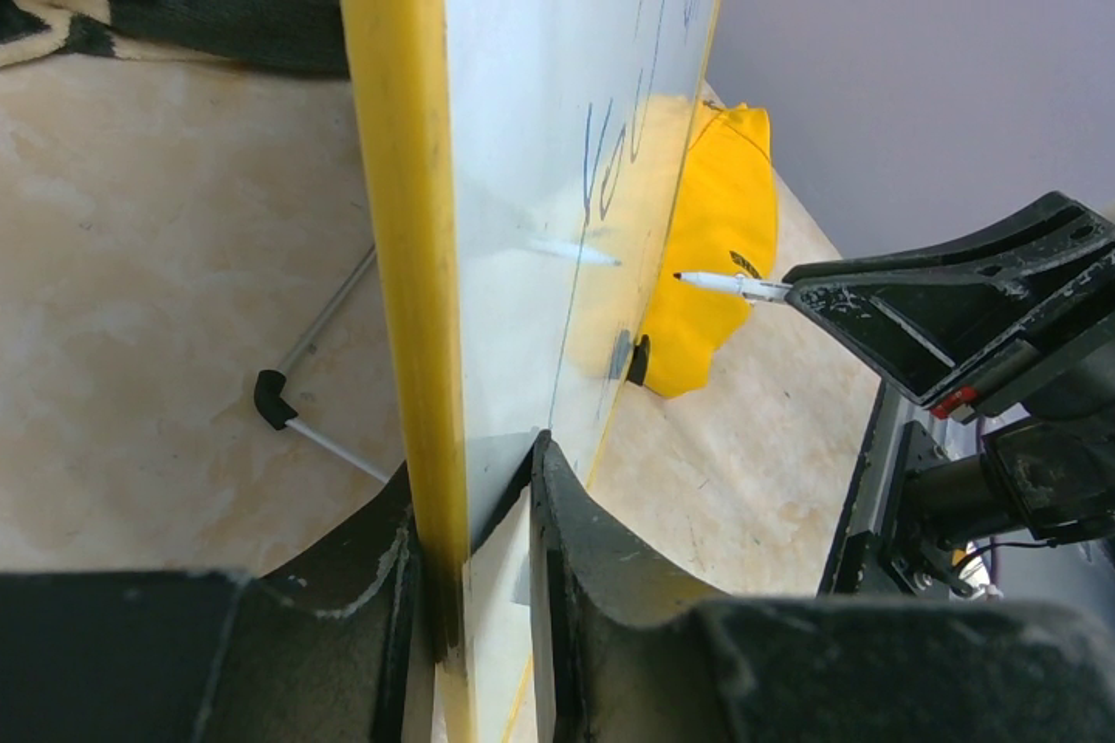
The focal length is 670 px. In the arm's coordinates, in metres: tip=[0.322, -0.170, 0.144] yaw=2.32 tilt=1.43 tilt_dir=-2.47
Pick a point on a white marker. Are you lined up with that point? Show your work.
White marker: at (753, 290)
Where the gripper would land if it went straight down: (483, 458)
Gap right in the image ≈ 0.179 m
Gap up in the image ≈ 0.145 m
Image right, in the arm's axes = (cos(yaw), sin(yaw)) = (cos(2.32), sin(2.32)) = (-0.681, 0.732)
Image up, in the arm's axes = (-sin(yaw), cos(yaw)) = (-0.732, -0.681)
Move = gap right · image right + gap up · image up = 0.179 · (-0.681, 0.732) + 0.145 · (-0.732, -0.681) = (-0.228, 0.032) m
Target = tip + move = (0.322, -0.170) + (-0.228, 0.032) = (0.094, -0.138) m
Length of the move = √((-0.228)² + 0.032²) = 0.230 m
Lined up (within 0.02 m)? 0.230 ≥ 0.02, so no
